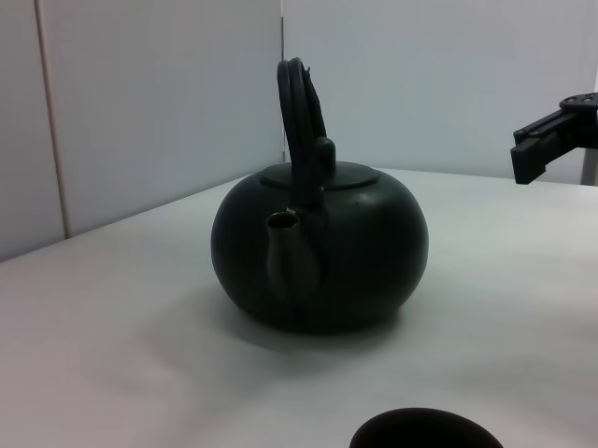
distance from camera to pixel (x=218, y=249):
0.34 metres
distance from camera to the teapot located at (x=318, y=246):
0.29 metres
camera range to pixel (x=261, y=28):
0.75 metres
